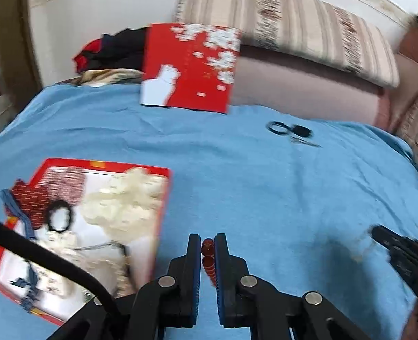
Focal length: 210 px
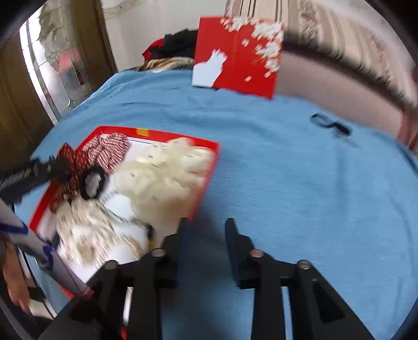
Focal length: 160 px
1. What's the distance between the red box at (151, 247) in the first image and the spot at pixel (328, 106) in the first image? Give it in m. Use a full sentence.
In the real scene, the red box at (151, 247) in the first image and the spot at pixel (328, 106) in the first image are separated by 0.644 meters, point to point.
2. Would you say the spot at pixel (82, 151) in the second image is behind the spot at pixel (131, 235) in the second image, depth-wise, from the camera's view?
Yes
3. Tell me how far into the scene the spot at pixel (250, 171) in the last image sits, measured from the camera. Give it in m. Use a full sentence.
From where the picture was taken, the spot at pixel (250, 171) in the last image is about 0.220 meters away.
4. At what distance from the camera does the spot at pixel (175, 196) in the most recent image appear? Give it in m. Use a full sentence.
The distance between the lens and the spot at pixel (175, 196) in the most recent image is 0.180 meters.
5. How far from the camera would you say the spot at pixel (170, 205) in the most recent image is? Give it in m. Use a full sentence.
The depth at the spot at pixel (170, 205) in the most recent image is 0.177 meters.
